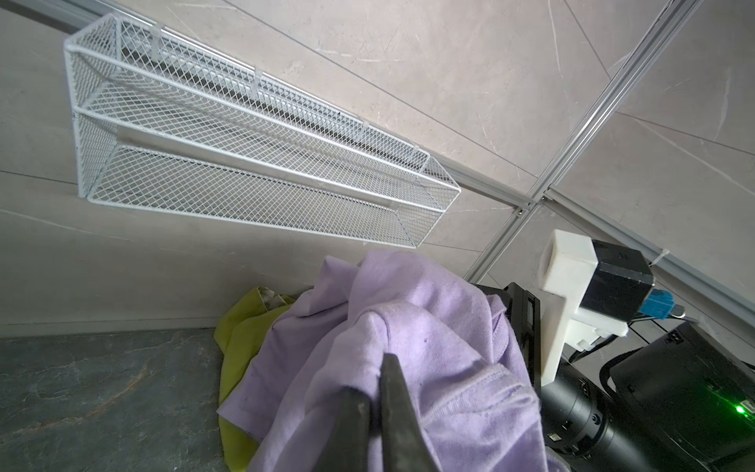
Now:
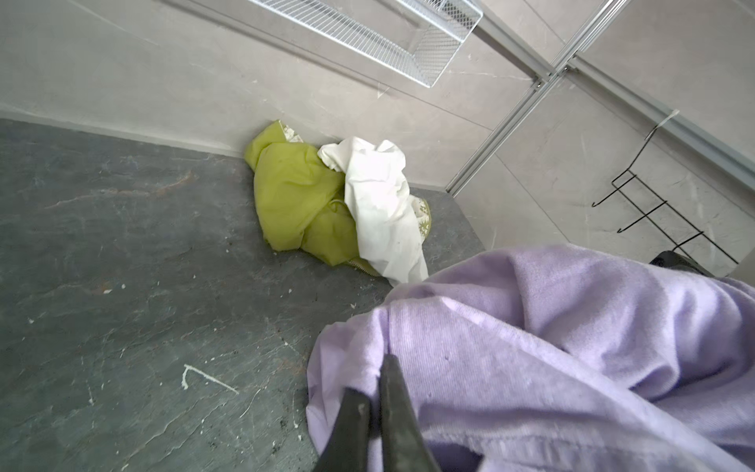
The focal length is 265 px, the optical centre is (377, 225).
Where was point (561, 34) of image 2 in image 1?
[532, 171]
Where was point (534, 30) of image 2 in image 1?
[508, 172]
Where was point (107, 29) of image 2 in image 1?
[72, 234]
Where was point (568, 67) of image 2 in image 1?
[545, 198]
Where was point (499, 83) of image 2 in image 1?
[482, 215]
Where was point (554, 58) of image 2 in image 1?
[529, 190]
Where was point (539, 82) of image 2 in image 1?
[520, 210]
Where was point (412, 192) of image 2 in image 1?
hidden
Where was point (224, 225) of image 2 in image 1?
[176, 445]
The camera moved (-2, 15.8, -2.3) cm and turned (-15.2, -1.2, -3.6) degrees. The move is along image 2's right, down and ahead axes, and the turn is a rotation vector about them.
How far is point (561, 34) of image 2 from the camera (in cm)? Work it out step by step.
Same point in image 1: (532, 171)
Lens distortion: small, but non-square pixels can throw off triangulation
Depth ≈ 64.2 cm
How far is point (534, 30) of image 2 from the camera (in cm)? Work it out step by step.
Same point in image 1: (508, 172)
Lens distortion: small, but non-square pixels can throw off triangulation
Depth ≈ 61.3 cm
